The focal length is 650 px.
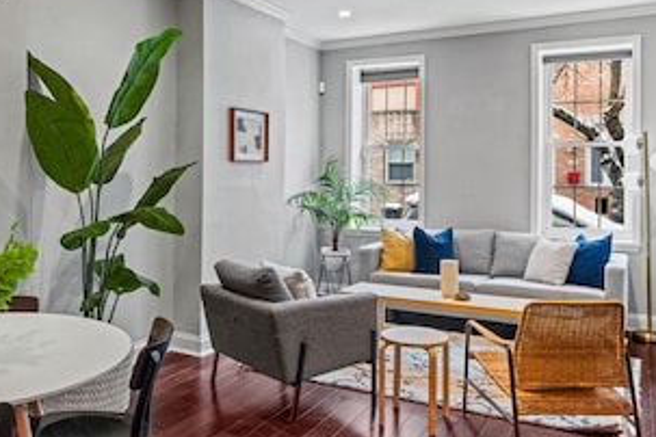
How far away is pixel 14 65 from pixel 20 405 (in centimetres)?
233

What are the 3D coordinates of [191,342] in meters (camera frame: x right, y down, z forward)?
(-1.04, 0.93, 4.86)

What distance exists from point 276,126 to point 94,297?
2609mm

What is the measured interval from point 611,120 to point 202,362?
420cm

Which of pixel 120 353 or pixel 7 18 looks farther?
pixel 7 18

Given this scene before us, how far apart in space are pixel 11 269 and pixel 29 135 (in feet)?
5.02

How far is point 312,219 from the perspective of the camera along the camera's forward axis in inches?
271

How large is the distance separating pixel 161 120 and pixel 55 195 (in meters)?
1.11

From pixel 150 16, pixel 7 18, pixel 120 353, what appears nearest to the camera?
pixel 120 353

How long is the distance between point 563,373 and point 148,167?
3015mm

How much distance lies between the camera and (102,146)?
408 centimetres

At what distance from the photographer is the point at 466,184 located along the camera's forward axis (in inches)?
259

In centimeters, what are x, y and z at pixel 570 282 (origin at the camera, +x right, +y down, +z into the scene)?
(195, 51, 553)

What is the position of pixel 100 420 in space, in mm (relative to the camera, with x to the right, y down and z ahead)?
(-826, 728, 2311)

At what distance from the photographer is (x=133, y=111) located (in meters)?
3.66

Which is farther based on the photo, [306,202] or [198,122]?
[306,202]

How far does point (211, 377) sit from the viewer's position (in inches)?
171

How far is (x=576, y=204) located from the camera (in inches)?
248

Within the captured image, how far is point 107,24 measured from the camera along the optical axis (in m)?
4.22

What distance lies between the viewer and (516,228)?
20.9 feet

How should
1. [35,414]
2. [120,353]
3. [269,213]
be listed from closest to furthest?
[120,353] → [35,414] → [269,213]

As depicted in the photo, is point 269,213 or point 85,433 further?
point 269,213

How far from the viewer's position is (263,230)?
5609 mm
